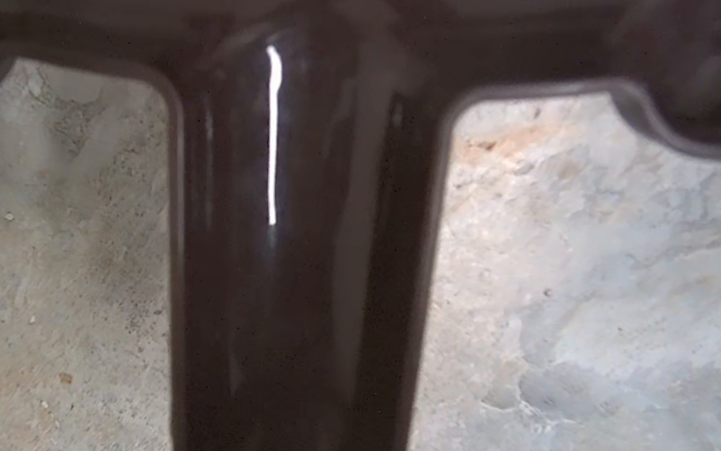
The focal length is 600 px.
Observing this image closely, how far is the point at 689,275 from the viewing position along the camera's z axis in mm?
153

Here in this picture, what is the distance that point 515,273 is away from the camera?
0.492 feet

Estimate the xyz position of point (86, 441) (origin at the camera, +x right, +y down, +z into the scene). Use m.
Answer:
(-0.081, 0.059, 0.166)

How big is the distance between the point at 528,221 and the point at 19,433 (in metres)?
0.15

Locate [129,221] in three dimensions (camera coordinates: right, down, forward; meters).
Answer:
(-0.056, -0.001, 0.137)

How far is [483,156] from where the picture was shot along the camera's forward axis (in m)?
0.14

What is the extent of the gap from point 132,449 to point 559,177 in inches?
5.24

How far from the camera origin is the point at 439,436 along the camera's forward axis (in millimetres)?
171

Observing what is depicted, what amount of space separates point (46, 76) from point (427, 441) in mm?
131

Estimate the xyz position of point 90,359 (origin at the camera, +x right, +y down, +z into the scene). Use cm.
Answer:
(-7.4, 3.4, 15.4)

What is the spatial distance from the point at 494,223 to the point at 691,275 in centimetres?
4.7

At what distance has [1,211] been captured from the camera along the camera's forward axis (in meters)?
0.13

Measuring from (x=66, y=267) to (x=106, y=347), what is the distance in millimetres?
24

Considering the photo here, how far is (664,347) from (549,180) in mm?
54

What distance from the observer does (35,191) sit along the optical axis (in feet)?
0.43

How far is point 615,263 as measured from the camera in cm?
15.0

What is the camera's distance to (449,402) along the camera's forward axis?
166mm

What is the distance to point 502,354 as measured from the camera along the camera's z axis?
0.526 feet
